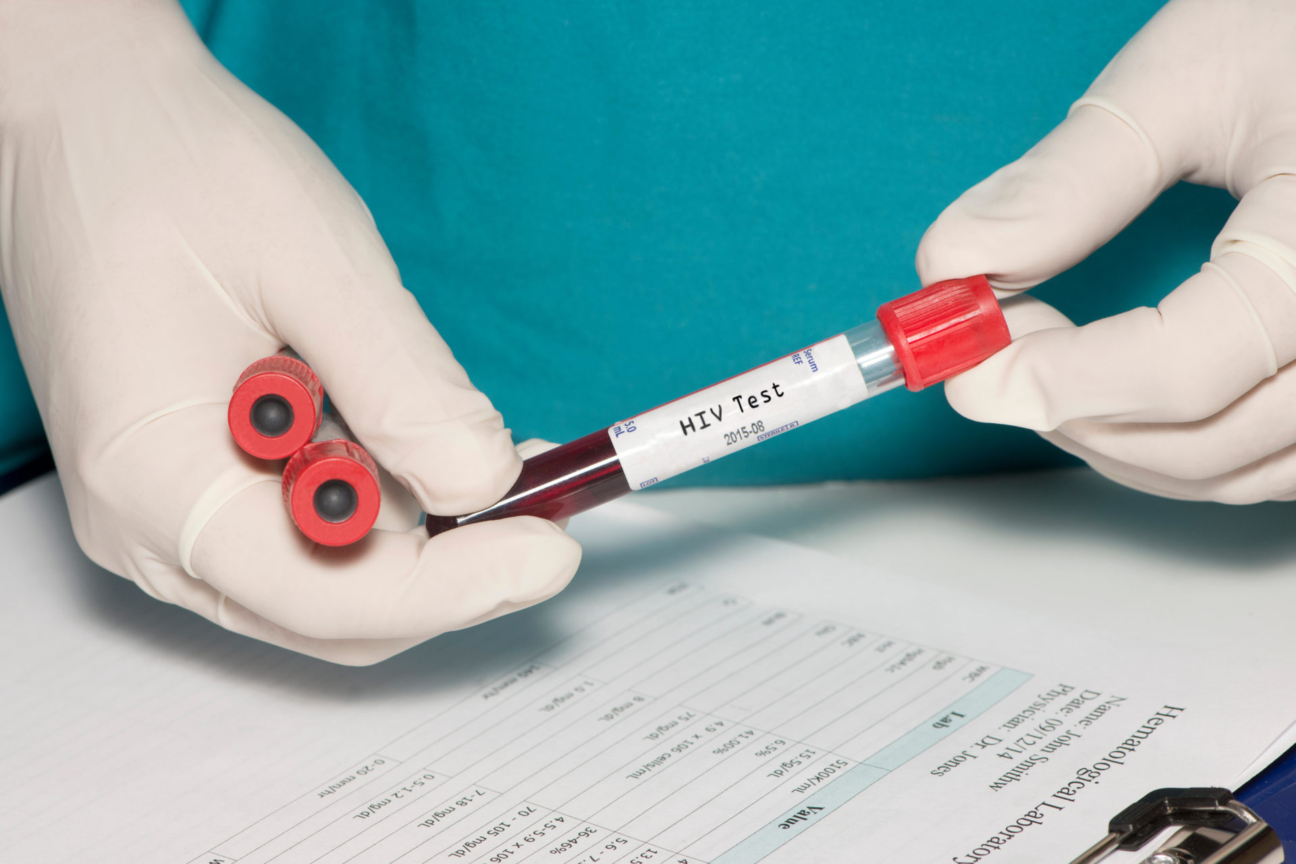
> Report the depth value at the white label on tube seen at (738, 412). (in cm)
Approximately 25.7 centimeters.
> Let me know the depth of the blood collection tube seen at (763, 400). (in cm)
Roughly 25.7 centimeters.
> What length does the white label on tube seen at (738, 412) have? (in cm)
4.4 centimeters.
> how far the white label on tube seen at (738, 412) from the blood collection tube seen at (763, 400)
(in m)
About 0.005 meters, straight-line.
